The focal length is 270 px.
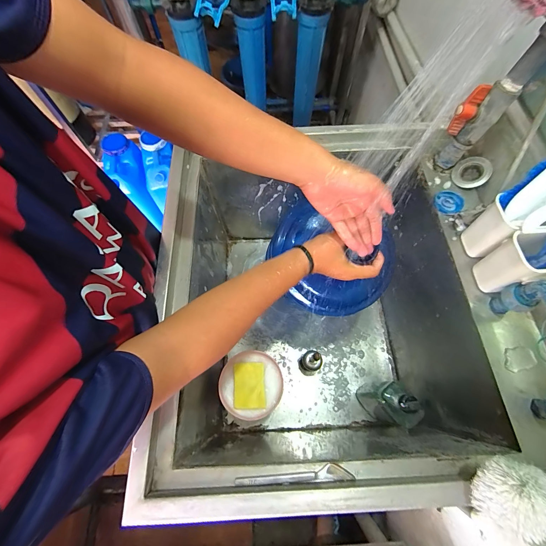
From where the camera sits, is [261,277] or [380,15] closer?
[261,277]

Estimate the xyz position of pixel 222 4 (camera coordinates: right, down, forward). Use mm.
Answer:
(-180, -953, 961)

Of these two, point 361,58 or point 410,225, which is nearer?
point 410,225

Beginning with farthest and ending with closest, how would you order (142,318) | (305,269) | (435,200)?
1. (435,200)
2. (305,269)
3. (142,318)

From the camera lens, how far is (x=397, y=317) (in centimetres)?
77.3

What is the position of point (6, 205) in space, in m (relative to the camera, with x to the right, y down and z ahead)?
(-0.177, -0.045, 0.179)

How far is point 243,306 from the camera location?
36.6cm

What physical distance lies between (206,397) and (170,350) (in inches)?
21.01

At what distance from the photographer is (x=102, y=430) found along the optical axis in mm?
200

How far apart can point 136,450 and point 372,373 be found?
63.3 cm

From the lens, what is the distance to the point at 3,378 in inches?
6.09

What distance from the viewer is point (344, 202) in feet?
1.236

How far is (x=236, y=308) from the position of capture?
0.362 meters

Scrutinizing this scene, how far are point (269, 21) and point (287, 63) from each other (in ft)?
1.903

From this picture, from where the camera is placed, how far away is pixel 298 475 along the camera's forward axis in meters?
0.380

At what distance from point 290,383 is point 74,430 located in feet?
2.140

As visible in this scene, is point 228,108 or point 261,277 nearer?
point 228,108

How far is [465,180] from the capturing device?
1.913 feet

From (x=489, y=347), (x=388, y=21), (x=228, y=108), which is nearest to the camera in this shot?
(x=228, y=108)

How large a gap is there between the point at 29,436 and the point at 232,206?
0.700m

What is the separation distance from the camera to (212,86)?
29.9 centimetres

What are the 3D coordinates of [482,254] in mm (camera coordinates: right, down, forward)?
(378, -34, 486)

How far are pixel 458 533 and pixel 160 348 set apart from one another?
0.535 metres
